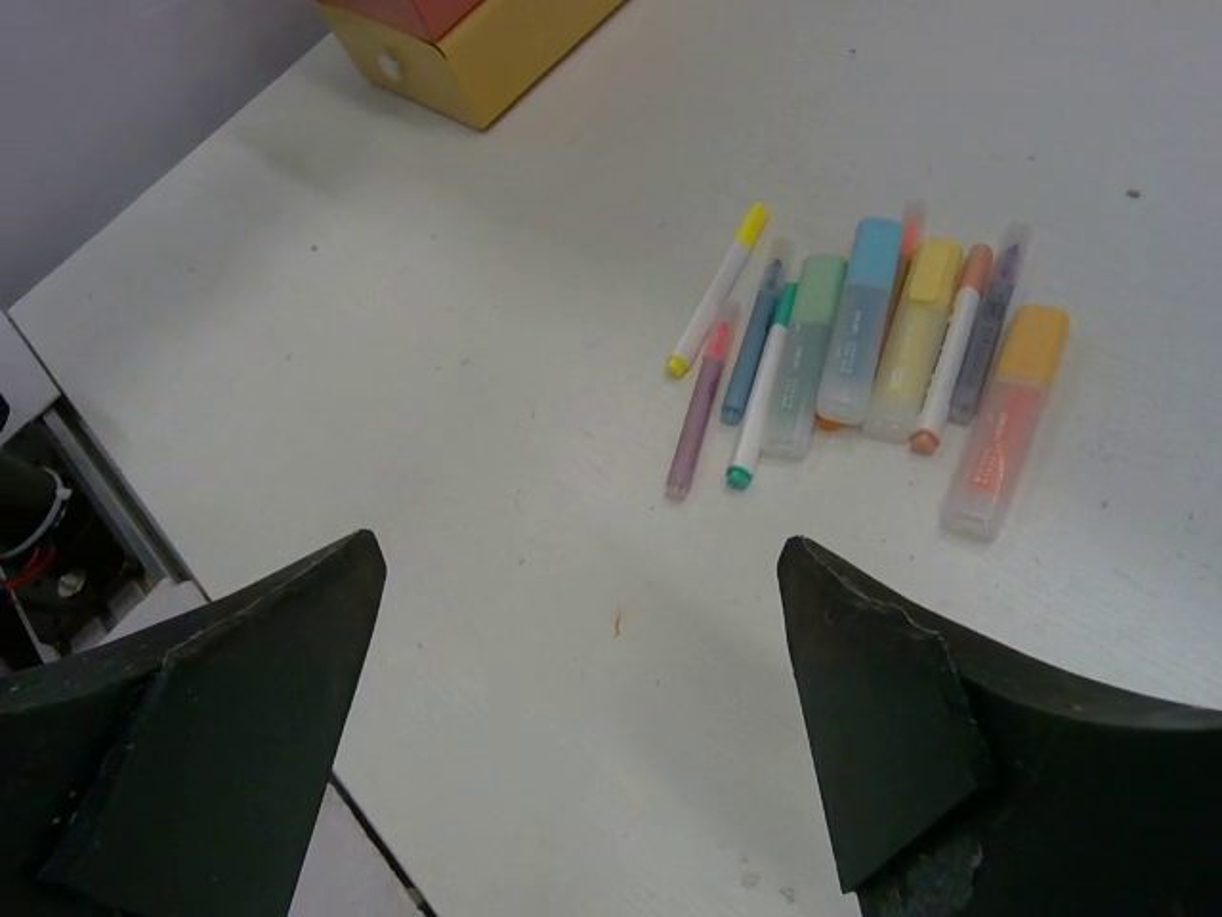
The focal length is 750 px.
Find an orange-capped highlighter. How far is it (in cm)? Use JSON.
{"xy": [986, 478], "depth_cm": 32.1}
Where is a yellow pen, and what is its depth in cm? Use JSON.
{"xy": [923, 314], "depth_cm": 36.7}
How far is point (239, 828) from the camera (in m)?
0.094
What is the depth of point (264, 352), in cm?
52.7
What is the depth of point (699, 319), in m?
0.415
